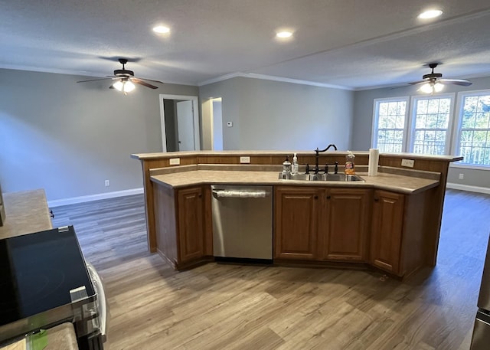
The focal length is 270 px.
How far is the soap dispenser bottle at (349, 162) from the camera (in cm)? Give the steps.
Opposite edges: (350, 151), (349, 174)
True size ≈ 25.7 cm
Size in pixels = √((350 − 349)² + (174 − 151)²) = 23 px
Depth = focal length × true size ÷ size in pixels = 270 × 25.7 ÷ 23 = 301.7 cm
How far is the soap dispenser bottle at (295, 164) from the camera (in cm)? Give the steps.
Opposite edges: (294, 153), (294, 175)
True size ≈ 25.1 cm
Size in pixels = 175 − 153 = 22 px
Depth = focal length × true size ÷ size in pixels = 270 × 25.1 ÷ 22 = 308.0 cm
